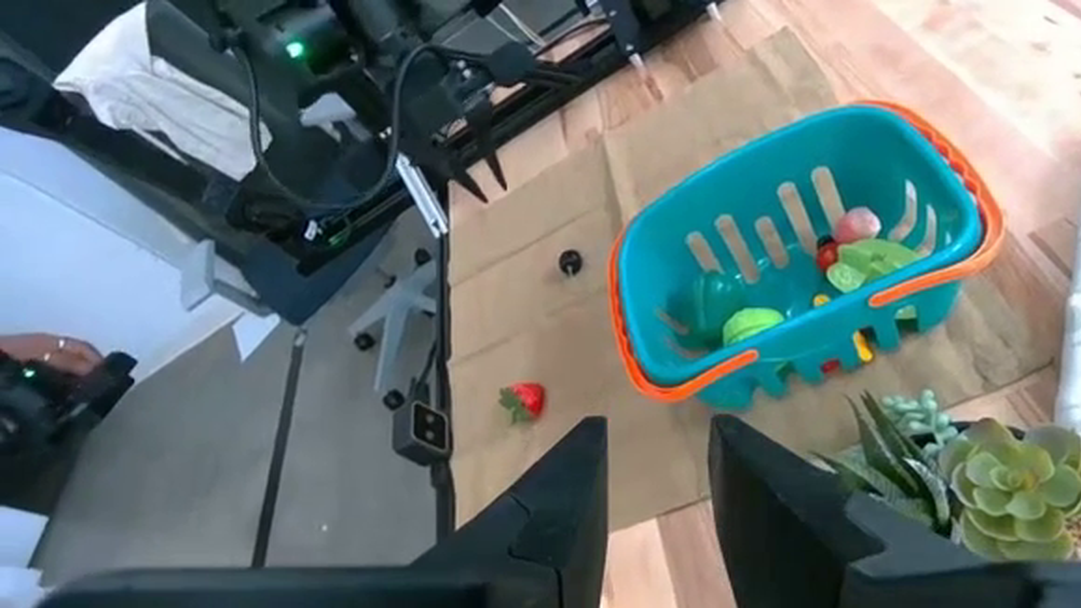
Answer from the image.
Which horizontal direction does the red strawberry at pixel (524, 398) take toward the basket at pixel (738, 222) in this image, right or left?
right
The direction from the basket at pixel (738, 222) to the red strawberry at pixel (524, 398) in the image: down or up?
down
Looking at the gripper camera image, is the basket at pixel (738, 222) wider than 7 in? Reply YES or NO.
YES
